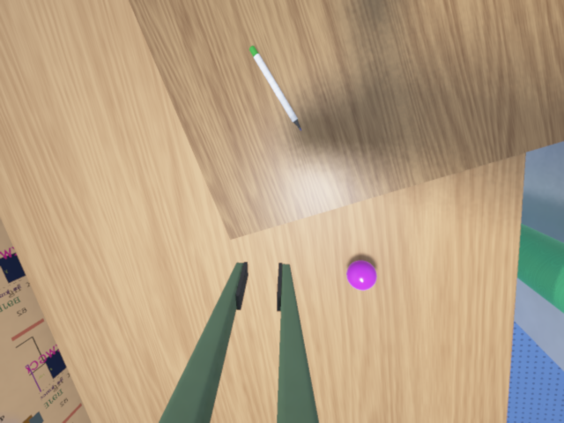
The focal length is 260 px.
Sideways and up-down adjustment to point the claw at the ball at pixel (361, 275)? Right: 4.0 in / down: 4.9 in.
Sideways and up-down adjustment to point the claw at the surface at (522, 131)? Right: 10.0 in / up: 1.4 in.
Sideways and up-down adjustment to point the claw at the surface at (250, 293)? Left: 1.7 in / down: 7.9 in.
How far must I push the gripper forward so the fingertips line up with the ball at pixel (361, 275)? Roughly 5.8 in.
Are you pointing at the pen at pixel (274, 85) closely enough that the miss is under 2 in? No.
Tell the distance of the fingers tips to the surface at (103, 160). Roughly 14.5 in.
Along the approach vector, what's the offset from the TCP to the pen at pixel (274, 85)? Roughly 9.0 in.
